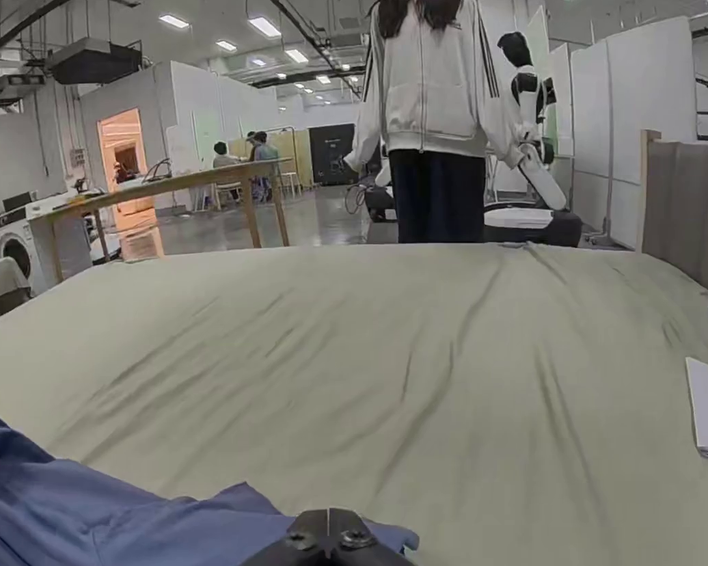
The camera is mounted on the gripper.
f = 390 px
What is the direct line distance between the spot at pixel (426,52) and the spot at pixel (347,466), in inches? Answer: approx 52.5 inches
What is the direct line distance between the spot at pixel (191,42) and the spot at pixel (225,294), in inches? Answer: approx 332.8 inches
What is the direct line distance between the spot at pixel (259,303) and the spot at pixel (185,334), in inches? Answer: approx 6.6 inches
Depth estimate for the spot at pixel (191,42), please. In inches, please. Answer: The camera is 266.6 inches from the spot at pixel (191,42).
Would you say the spot at pixel (82,78) is behind the spot at pixel (225,294), depth-wise, from the camera's view? Return a boolean. Answer: true
